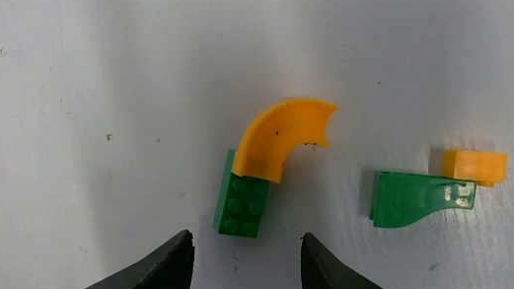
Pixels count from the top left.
If tape were laid horizontally from the left edge of the picture, which would it reach using less tape, the small green brick near (x=239, y=211) or the small orange block near (x=482, y=167)? The small green brick.
If the small green brick near (x=239, y=211) were moved to the other side of the small orange block near (x=482, y=167), which way would it travel in the picture, right or left? Right.
In a y-up frame laid over the photo, is the y component of the offset vector from the small green brick near (x=239, y=211) toward the small orange block near (x=482, y=167) negative or positive? Positive.
